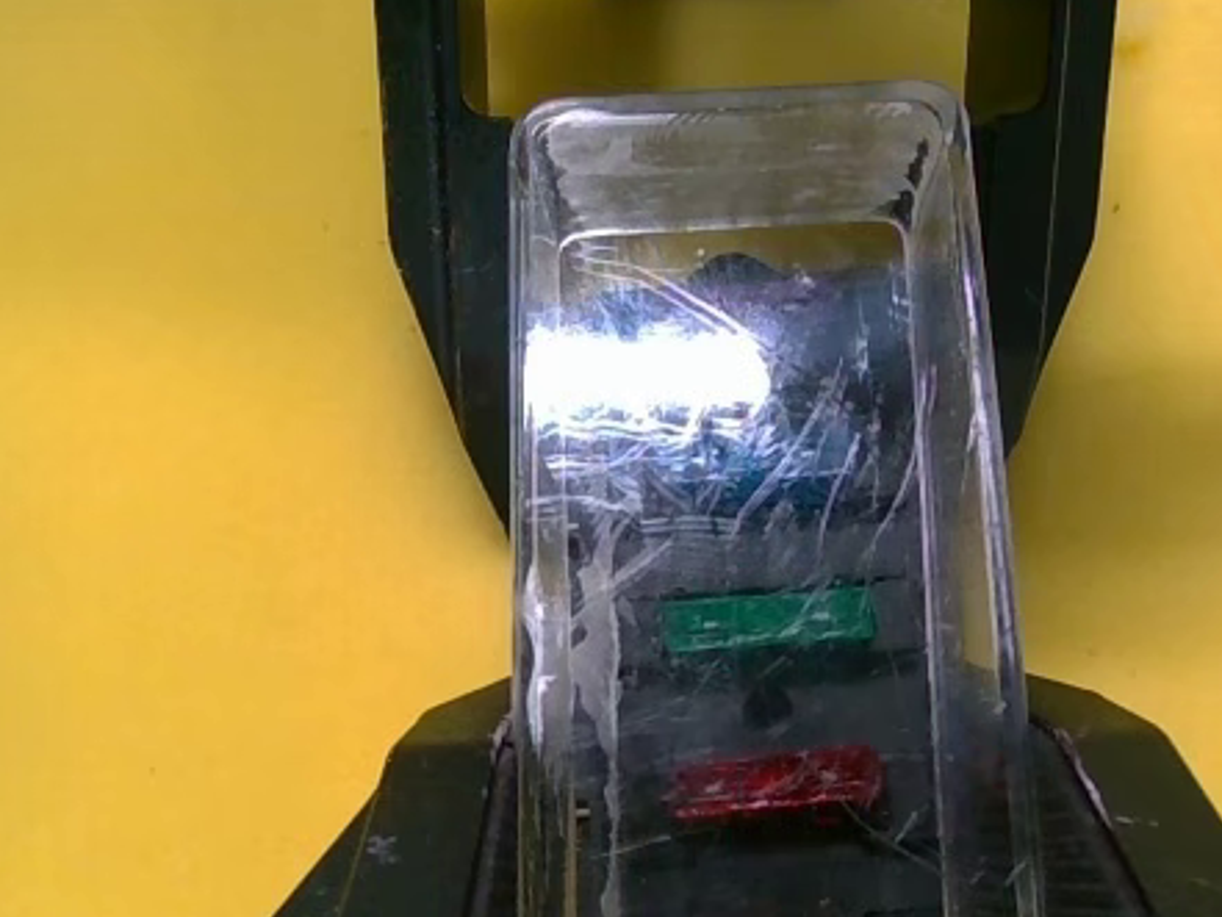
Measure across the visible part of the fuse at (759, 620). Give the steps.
Physical size ≈ 1.9 cm
Endpoints: (664, 628), (874, 612)
Apparent size = √((874 − 664)² + (628 − 612)²) = 211 px
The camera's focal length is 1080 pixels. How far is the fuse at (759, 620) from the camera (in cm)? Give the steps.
Distance from the camera = focal length × physical size / apparent size = 1080 × 1.9 / 211 = 9.7 cm
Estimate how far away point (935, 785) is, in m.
0.09
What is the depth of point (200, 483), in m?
0.14
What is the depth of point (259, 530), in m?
0.14
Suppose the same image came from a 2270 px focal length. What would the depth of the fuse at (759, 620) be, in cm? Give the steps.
Distance from the camera = focal length × physical size / apparent size = 2270 × 1.9 / 211 = 20.4 cm
